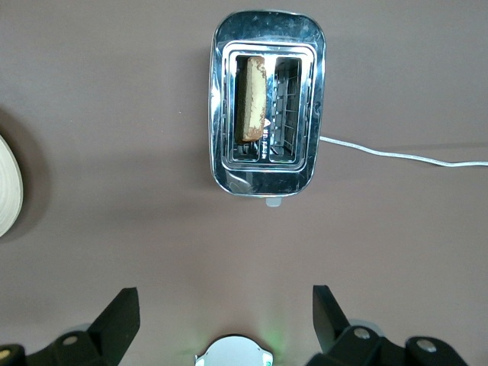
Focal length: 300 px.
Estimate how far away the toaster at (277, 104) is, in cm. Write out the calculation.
Real size ≈ 15.3 cm
Opposite edges: (209, 101), (322, 106)
Apparent size = √((322 - 209)² + (106 - 101)²) = 113 px
Distance from the camera = focal length × real size / apparent size = 300 × 15.3 / 113 = 40.6 cm
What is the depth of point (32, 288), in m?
0.644
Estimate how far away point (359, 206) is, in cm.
62.7
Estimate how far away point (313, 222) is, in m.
0.632
